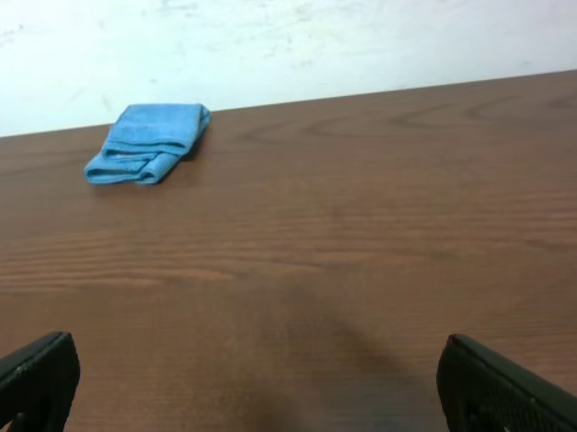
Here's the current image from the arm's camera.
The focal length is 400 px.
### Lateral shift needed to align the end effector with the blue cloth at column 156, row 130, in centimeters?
left by 12.3cm

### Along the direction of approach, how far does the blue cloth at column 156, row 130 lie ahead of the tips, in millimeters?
413mm

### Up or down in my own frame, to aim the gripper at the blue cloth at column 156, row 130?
down

